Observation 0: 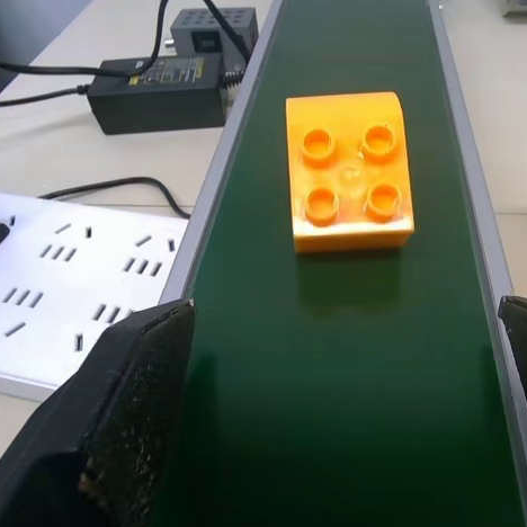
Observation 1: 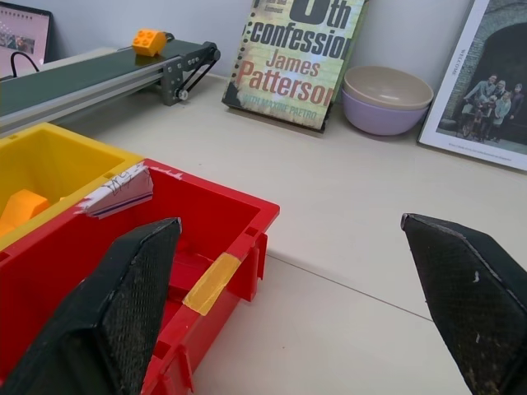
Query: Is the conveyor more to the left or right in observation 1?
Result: left
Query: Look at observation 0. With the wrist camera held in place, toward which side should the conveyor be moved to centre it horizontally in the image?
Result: left
